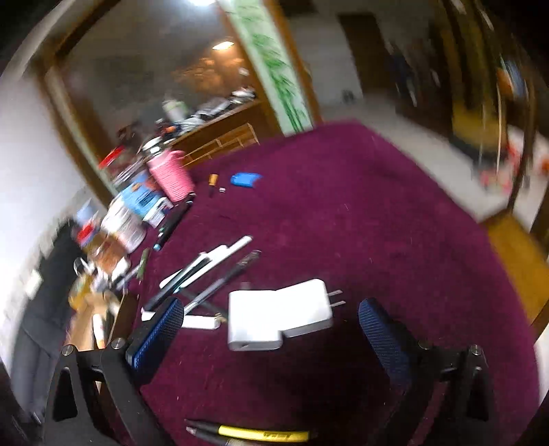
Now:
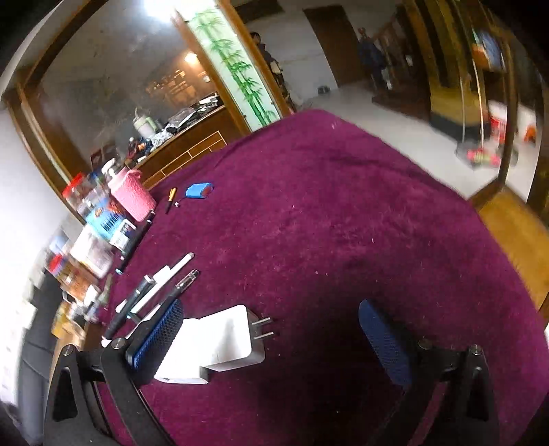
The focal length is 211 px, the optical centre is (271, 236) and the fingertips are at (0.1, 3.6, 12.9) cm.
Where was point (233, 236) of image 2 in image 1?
[291, 224]
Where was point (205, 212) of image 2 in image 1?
[257, 200]
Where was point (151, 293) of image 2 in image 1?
[205, 269]
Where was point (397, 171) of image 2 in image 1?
[428, 190]
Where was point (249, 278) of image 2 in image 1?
[313, 261]
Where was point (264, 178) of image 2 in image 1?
[313, 177]
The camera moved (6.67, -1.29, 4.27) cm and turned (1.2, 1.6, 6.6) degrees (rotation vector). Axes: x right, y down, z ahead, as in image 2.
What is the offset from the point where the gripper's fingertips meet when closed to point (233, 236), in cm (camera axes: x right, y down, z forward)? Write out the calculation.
In image 1: (291, 224)
Lens distortion: small
With the camera's turn undone = (291, 224) rotated by (-1.2, -1.6, -6.6) degrees = (284, 227)
Shift in x = 284 - 233 = 51 px
Pixels from centre = 284 - 271 = 13 px
Depth = (focal length * move right - pixels from centre * move ahead) / shift = (211 * 6.67 - 13 * 4.27) / 51 = (1407.37 - 55.51) / 51 = 1351.86 / 51 = 26.5 cm
Right of the camera = (x - centre x) * depth / focal length = (233 - 271) * 26.5 / 211 = -4.8 cm
Down from the camera = (y - centre y) * depth / focal length = (236 - 236) * 26.5 / 211 = 0.0 cm
Offset = (right, down, depth) - fingertips = (-4.8, 0.0, 26.5) - (0.1, 3.6, 12.9) = (-4.9, -3.6, 13.6) cm
Is that point where the fingertips would close? no
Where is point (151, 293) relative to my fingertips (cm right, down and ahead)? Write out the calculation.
In image 1: (205, 269)
Lens distortion: too large to triangulate
Depth: about 25.1 cm
Right of the camera: about -16.6 cm
Down from the camera: about 7.8 cm
Offset = (right, down, depth) - fingertips = (-16.6, 7.8, 25.1) - (0.1, 3.6, 12.9) = (-16.7, 4.2, 12.2) cm
Is that point where the fingertips would close? no
